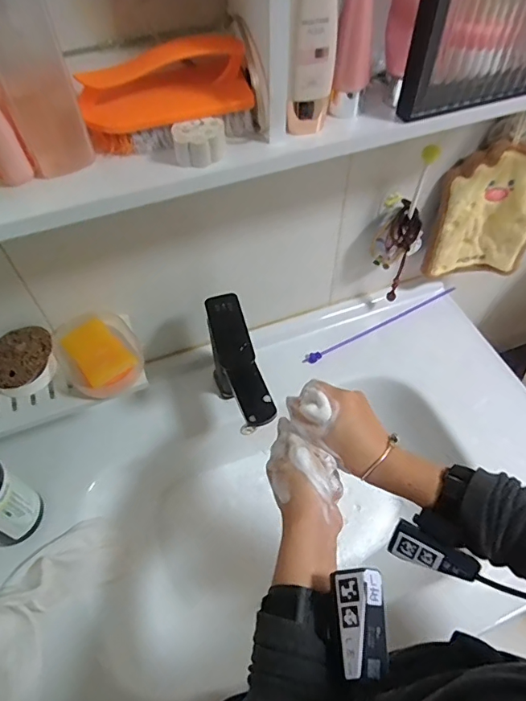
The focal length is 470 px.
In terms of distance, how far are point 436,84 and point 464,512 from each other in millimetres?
368

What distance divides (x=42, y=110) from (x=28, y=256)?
0.813 ft

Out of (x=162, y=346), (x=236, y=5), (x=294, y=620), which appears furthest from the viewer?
(x=162, y=346)

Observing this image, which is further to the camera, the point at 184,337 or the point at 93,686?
the point at 184,337

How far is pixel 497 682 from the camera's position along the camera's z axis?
314 millimetres

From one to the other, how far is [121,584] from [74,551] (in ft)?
0.235

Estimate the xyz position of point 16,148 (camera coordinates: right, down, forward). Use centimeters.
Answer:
(-18.6, -15.2, 35.3)

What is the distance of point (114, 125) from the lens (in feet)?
1.223

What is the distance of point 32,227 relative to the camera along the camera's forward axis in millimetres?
354

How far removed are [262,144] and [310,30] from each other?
0.089 meters

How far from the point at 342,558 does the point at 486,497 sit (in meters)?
0.347

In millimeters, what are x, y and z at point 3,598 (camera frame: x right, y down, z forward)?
(-291, 278, 526)

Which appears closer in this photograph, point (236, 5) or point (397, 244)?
point (236, 5)

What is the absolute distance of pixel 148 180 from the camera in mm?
381

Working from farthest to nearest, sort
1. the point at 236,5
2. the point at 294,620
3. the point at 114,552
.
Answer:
the point at 114,552 → the point at 236,5 → the point at 294,620

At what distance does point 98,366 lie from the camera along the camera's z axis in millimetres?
541

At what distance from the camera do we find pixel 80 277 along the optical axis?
60.6 centimetres

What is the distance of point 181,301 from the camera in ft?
2.243

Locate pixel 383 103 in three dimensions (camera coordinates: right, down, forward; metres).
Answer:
(0.113, -0.232, 0.440)

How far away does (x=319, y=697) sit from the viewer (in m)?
0.301

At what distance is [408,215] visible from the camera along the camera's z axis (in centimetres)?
61.8

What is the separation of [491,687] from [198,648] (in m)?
0.372

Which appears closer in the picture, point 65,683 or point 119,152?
point 119,152
